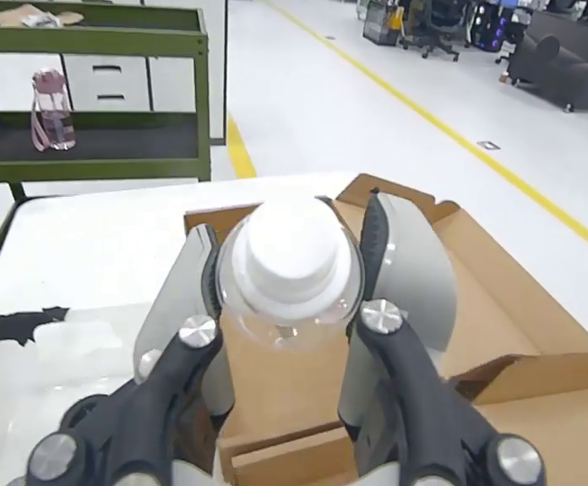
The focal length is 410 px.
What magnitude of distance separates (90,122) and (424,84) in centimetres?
259.1

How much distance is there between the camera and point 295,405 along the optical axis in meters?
0.414

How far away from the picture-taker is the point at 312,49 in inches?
138.37

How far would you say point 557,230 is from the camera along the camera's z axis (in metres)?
1.685

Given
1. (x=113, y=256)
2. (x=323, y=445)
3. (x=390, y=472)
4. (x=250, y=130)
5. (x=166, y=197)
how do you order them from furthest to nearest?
1. (x=250, y=130)
2. (x=166, y=197)
3. (x=113, y=256)
4. (x=323, y=445)
5. (x=390, y=472)

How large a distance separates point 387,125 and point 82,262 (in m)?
2.151

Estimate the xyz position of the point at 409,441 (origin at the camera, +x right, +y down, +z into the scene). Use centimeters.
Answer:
(1.9, 3.3, 6.7)

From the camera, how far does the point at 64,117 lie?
1139mm

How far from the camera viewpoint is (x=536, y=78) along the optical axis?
3.000m

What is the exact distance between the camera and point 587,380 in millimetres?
414

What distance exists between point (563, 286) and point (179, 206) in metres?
1.402

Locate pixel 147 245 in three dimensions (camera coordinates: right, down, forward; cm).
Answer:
(-21.5, 0.2, 59.0)

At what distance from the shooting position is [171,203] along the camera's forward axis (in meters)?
0.665

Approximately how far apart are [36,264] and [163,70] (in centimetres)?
151.6

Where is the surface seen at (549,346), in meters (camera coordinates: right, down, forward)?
(0.316, 0.129, 0.487)

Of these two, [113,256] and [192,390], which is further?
[113,256]

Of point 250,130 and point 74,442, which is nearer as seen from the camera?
point 74,442

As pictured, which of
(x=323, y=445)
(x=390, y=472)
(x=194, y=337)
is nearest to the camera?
(x=390, y=472)

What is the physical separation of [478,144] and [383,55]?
1.773 m

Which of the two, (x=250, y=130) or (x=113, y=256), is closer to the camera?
(x=113, y=256)

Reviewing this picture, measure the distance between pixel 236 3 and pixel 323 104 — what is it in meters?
3.162

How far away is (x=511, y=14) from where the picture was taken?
12.657 feet

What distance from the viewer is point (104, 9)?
105.7cm
